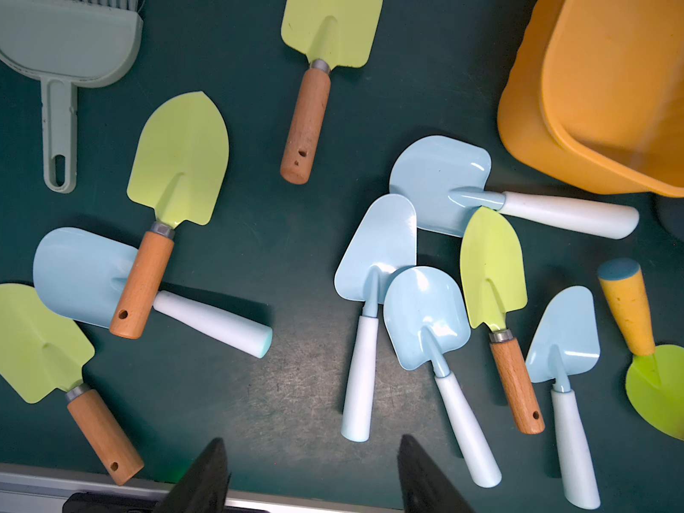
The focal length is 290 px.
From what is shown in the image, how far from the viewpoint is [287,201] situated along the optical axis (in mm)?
247

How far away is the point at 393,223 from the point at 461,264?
68mm

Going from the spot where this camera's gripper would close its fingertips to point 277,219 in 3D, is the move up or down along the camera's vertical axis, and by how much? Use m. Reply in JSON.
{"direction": "up", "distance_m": 0.085}

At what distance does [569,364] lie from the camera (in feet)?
0.964

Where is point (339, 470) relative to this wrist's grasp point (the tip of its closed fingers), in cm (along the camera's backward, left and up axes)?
(-18.8, -0.6, -14.6)

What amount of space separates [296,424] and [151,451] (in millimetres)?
142

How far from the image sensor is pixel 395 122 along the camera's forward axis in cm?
25.4

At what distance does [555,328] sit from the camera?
0.916 feet

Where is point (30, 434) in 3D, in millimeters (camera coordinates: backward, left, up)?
(-232, 292, -155)

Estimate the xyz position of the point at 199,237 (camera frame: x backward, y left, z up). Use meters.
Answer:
(-0.240, 0.126, 0.015)

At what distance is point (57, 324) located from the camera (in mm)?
223

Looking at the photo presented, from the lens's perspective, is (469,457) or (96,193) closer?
(96,193)

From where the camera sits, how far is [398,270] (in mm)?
255

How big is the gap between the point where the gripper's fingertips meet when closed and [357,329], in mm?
176

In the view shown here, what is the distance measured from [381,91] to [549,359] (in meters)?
0.275

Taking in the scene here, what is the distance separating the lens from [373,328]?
25.5 cm

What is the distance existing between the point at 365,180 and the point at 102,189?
223mm

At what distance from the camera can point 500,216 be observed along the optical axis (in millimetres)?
268

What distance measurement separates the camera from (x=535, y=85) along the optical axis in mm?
206

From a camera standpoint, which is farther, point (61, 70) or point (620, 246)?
point (620, 246)

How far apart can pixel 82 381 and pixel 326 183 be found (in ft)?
0.892

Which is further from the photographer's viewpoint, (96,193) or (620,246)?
(620,246)

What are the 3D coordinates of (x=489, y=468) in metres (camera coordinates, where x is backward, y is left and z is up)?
(-0.270, -0.134, -0.183)

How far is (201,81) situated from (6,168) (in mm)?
175

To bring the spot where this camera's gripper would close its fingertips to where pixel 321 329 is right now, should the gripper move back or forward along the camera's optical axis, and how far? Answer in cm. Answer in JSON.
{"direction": "forward", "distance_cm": 17.0}
